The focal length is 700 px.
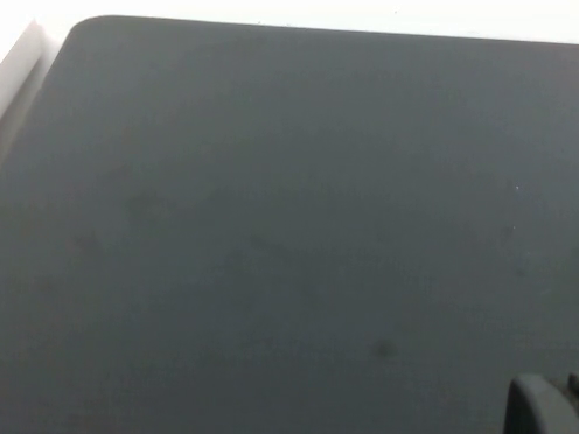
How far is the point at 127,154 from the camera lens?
0.45 m

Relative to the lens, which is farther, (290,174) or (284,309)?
(290,174)

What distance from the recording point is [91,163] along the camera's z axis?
43.7cm

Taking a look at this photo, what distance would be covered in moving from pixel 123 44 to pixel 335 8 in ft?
0.60

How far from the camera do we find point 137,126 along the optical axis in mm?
472

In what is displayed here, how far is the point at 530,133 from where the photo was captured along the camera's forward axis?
0.48m

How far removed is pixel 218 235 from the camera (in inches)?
15.34

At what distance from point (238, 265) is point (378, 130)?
6.45 inches

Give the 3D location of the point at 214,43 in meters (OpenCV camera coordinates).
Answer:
(-0.060, -0.139, 0.572)

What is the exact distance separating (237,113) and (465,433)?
0.899 ft

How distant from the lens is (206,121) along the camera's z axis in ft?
1.58

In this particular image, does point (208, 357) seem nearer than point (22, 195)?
Yes

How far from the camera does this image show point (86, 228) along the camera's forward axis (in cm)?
39.0

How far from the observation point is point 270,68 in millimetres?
544

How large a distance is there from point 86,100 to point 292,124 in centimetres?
14.4

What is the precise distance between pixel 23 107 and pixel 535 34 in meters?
0.43

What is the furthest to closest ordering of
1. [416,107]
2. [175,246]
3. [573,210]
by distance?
[416,107] → [573,210] → [175,246]

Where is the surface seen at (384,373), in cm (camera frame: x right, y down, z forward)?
(4.4, 7.2, 32.2)

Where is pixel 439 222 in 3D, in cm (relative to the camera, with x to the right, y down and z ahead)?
(8.6, 0.3, 40.6)

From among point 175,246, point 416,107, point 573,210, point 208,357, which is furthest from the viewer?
point 416,107

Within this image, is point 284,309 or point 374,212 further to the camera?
point 374,212

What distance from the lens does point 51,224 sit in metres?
0.39

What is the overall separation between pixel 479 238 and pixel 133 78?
0.28m
